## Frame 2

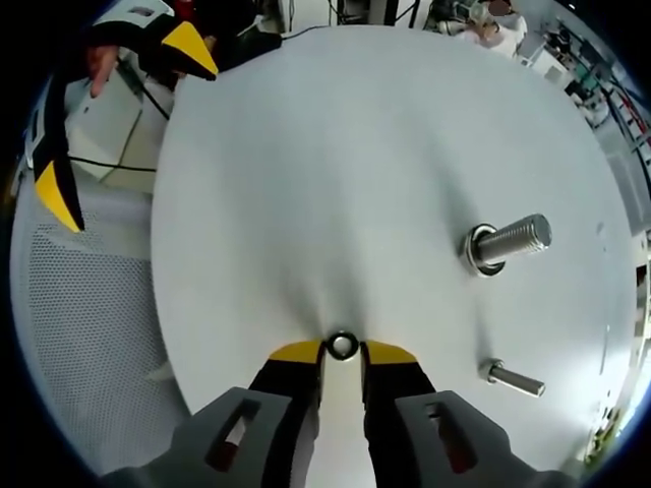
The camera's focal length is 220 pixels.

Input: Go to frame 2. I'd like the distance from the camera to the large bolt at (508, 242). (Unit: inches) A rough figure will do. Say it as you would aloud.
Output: three inches
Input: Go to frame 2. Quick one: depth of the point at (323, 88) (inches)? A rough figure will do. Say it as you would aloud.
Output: six inches
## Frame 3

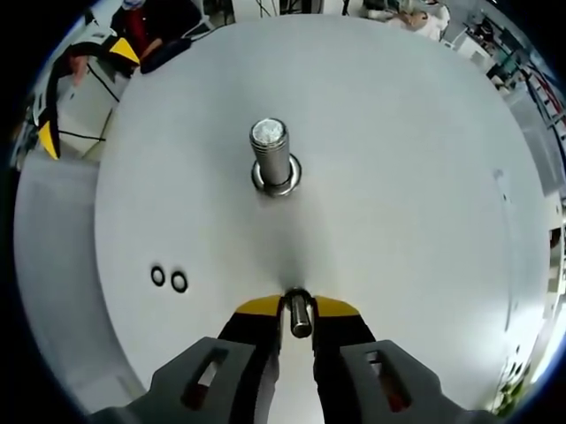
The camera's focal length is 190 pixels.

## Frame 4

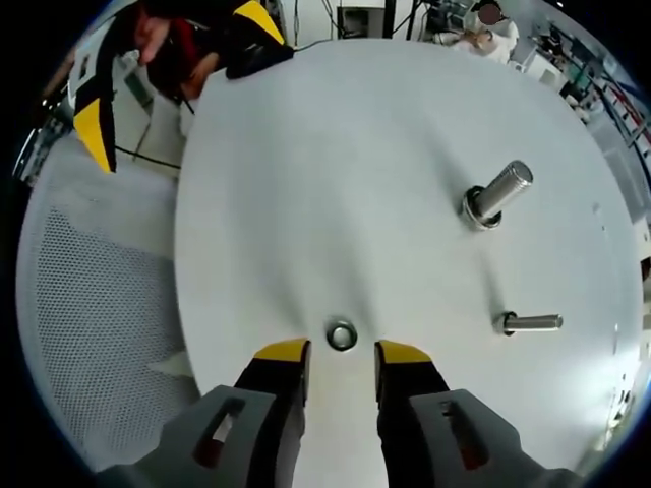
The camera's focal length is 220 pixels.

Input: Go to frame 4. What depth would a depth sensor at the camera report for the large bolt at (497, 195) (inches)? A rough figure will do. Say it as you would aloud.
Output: four inches
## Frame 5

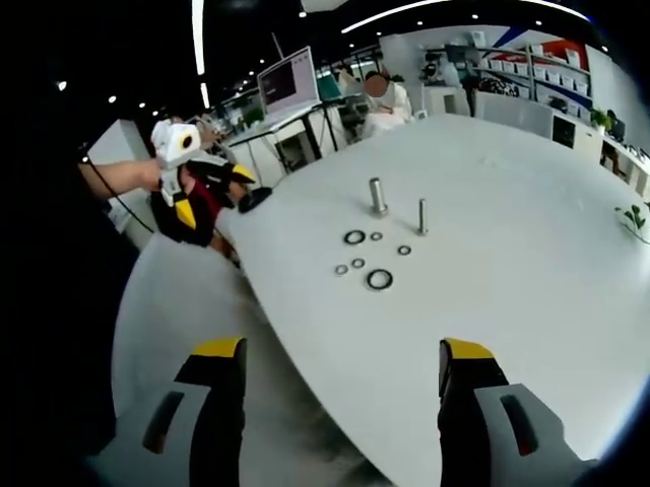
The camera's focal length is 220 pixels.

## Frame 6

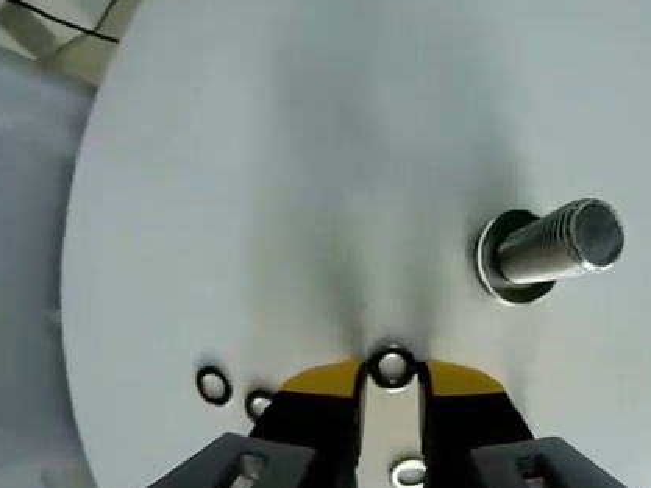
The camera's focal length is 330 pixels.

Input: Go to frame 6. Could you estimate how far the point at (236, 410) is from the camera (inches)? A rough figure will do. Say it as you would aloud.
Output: five inches
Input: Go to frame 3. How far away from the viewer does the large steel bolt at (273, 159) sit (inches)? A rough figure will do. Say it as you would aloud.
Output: four inches
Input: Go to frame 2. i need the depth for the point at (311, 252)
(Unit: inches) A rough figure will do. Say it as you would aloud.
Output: five inches
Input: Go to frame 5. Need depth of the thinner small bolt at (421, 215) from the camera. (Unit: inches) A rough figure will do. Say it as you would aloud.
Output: eleven inches
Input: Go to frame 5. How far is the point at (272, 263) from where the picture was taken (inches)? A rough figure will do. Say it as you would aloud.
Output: fourteen inches
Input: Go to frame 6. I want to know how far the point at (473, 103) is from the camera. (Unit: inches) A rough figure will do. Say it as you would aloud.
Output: five inches
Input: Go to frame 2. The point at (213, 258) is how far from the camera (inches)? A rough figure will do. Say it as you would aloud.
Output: five inches
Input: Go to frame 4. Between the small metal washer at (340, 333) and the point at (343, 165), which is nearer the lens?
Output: the small metal washer at (340, 333)
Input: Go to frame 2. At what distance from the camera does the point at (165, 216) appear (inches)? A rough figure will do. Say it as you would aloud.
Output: six inches
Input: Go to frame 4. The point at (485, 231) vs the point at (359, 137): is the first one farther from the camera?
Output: no
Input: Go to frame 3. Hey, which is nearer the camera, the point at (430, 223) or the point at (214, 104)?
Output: the point at (430, 223)
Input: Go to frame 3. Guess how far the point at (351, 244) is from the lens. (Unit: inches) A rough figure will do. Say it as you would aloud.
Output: five inches
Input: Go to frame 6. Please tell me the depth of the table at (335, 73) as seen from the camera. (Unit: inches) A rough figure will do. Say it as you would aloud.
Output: six inches
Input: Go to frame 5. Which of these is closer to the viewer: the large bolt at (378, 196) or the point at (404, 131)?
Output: the large bolt at (378, 196)
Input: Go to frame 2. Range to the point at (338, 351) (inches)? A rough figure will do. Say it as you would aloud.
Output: five inches
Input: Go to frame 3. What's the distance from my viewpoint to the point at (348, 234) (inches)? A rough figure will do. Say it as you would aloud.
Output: five inches
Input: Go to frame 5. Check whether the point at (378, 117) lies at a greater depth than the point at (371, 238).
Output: yes
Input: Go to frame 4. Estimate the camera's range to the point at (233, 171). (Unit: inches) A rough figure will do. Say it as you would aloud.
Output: seven inches
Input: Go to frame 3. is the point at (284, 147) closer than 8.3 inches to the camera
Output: yes
